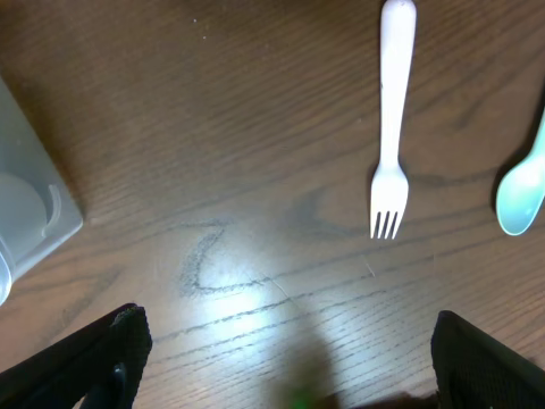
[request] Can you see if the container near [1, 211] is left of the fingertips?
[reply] yes
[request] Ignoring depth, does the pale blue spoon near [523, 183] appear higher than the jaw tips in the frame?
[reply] Yes.
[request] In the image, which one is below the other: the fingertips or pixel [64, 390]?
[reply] In the image, pixel [64, 390] is below the fingertips.
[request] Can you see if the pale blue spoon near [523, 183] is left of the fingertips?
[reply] no
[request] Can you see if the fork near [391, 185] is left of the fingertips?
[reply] no
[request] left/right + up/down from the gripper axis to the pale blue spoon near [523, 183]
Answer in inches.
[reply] Shift 6.4 in to the right and 0.8 in down.
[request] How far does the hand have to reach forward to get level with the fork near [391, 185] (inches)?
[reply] Roughly 6.4 in ahead of the tips.
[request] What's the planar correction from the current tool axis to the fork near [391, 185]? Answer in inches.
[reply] In the end effector's frame, pointing the fingers straight at the fork near [391, 185] calls for a shift of 2.8 in to the right and 0.9 in down.
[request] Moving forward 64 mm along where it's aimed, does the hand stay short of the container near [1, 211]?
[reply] yes
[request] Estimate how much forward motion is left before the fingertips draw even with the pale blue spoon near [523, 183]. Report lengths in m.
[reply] Roughly 0.164 m ahead of the tips.
